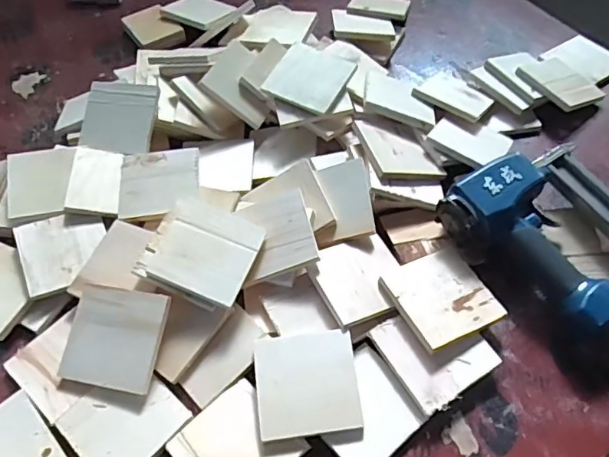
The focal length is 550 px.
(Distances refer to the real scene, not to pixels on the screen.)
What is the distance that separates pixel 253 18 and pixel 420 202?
400 millimetres

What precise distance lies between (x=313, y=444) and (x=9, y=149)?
1.801 feet

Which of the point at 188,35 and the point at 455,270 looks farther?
the point at 188,35

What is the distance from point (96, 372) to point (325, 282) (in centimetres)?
22.9

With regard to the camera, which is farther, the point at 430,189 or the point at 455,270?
the point at 430,189

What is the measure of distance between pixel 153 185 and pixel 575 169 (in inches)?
18.07

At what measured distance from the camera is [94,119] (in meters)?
0.667

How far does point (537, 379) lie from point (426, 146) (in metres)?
0.281

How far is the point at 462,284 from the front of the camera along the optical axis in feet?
1.771

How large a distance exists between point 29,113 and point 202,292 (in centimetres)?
43.6

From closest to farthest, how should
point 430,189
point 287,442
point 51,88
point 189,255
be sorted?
point 287,442
point 189,255
point 430,189
point 51,88

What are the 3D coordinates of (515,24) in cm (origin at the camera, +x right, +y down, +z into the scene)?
(31.6, -30.5, 82.6)

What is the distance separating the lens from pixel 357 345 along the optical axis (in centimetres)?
52.5

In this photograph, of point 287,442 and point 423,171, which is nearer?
point 287,442

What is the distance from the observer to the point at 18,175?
24.61 inches

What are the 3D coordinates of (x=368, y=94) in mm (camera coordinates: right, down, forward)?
(77, -162, 667)

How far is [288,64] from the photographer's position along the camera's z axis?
673 millimetres

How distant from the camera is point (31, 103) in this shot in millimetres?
779

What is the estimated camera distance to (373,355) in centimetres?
51.8

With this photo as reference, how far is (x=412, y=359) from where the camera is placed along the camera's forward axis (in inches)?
19.97

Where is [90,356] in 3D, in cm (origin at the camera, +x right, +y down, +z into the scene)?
(-19.8, 11.8, 50.8)

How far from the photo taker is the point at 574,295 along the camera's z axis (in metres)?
0.510

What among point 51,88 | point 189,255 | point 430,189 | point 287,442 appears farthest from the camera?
point 51,88
